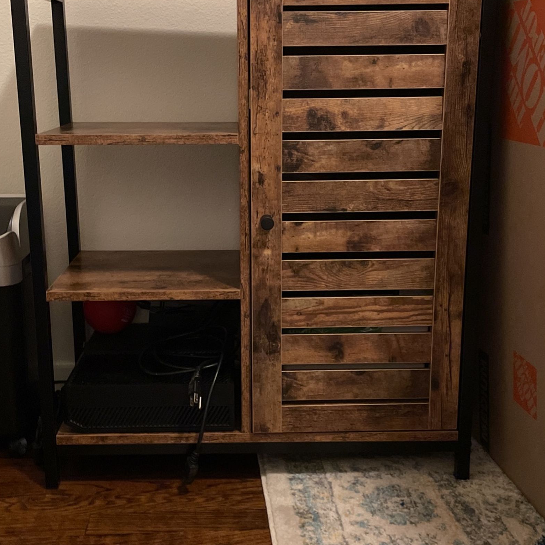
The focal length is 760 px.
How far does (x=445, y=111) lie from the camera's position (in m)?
1.60

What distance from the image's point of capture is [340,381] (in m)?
1.74

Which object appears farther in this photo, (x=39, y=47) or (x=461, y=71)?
(x=39, y=47)

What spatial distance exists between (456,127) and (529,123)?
0.48 feet

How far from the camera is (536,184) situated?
157 centimetres

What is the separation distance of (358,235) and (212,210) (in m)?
0.59

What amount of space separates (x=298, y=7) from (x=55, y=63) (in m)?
0.77

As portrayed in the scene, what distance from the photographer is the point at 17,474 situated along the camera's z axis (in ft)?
5.96

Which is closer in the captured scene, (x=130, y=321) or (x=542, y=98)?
(x=542, y=98)

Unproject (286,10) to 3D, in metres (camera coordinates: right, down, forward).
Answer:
(0.03, -0.53, 1.53)

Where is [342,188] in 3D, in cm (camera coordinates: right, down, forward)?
(15, -18, 162)

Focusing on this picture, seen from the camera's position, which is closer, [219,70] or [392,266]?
[392,266]

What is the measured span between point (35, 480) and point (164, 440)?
0.33 meters

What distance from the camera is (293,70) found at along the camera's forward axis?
5.10 ft

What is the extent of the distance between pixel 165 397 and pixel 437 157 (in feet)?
2.66

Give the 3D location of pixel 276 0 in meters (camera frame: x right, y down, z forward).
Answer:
(0.01, -0.55, 1.51)

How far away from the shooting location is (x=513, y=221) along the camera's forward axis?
5.57 feet

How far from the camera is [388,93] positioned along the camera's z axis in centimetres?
160

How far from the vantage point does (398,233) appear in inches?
65.3

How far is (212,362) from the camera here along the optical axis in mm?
1803

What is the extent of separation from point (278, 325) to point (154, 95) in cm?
76
